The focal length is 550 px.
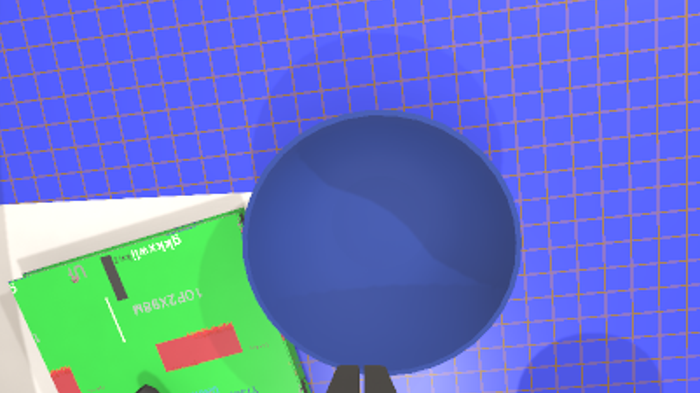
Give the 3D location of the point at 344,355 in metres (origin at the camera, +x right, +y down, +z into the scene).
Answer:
(-0.003, 0.094, 0.328)

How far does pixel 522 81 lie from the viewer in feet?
1.086

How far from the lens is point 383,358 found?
0.329m

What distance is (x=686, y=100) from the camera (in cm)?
32.8

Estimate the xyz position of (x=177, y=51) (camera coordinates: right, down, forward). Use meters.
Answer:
(-0.108, -0.091, 0.339)

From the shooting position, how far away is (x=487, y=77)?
33.2cm

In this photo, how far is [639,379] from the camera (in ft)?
1.220

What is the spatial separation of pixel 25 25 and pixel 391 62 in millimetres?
233

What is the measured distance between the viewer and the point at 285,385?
372mm

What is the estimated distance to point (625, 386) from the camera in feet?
1.226

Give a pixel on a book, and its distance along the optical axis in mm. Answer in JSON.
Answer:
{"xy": [180, 348], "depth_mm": 370}

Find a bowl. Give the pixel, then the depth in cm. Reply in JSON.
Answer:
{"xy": [381, 241], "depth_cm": 35.6}

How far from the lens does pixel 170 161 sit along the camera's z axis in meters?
0.356
